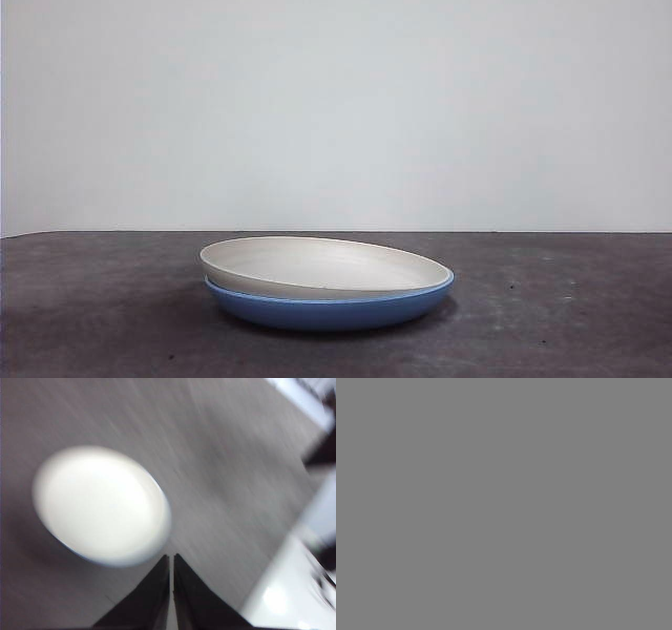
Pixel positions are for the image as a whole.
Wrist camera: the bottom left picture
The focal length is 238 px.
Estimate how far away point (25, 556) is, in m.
0.342
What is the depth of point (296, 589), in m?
0.459
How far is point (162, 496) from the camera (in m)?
0.469
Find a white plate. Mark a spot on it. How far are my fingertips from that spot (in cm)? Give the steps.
Where the fingertips would meet: at (173, 561), depth ≈ 12.3 cm
White plate: at (99, 504), depth ≈ 40.3 cm
Forward = object depth - fingertip depth = 40.3 - 12.3 = 28.0 cm
Right of the fingertips ≈ -12.3 cm
Down from the fingertips ≈ -3.0 cm
Distance = sqrt(forward^2 + right^2 + down^2) = sqrt(28.0^2 + (-12.3)^2 + (-3.0)^2) = 30.7 cm
